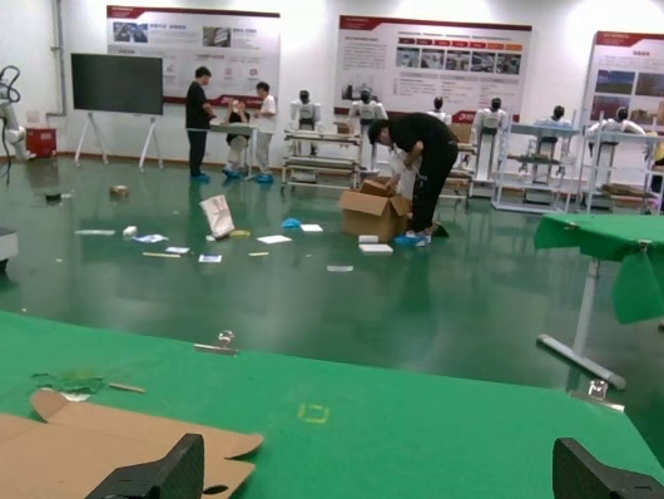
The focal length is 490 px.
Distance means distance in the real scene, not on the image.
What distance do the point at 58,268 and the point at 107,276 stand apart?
36.4 cm

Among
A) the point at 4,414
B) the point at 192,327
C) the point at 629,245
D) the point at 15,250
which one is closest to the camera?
the point at 4,414

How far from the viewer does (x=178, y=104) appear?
6827mm

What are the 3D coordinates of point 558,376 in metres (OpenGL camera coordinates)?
(1.120, -0.630, -2.392)

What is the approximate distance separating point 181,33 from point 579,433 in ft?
23.294

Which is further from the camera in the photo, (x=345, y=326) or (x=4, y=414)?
(x=345, y=326)

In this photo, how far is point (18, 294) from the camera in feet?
9.596

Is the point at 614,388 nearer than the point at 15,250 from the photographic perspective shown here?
Yes

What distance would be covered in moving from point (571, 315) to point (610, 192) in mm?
2985

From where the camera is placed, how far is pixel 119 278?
10.668 ft

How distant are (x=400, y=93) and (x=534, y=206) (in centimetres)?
227.1

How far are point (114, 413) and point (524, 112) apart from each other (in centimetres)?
661.9

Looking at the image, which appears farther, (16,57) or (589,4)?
(16,57)

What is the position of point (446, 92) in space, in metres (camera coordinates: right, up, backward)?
(1.513, 2.074, -6.373)

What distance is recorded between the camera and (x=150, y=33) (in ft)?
21.652

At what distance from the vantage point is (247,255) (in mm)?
3811

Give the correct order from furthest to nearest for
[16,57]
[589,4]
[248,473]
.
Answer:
[16,57]
[589,4]
[248,473]

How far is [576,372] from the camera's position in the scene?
243.7 centimetres

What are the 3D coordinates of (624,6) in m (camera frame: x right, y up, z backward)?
(3.577, 2.965, -5.751)

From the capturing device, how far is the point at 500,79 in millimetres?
6230

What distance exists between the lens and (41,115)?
6.818 meters

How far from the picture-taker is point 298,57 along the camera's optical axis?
255.34 inches

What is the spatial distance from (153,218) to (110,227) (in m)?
0.414
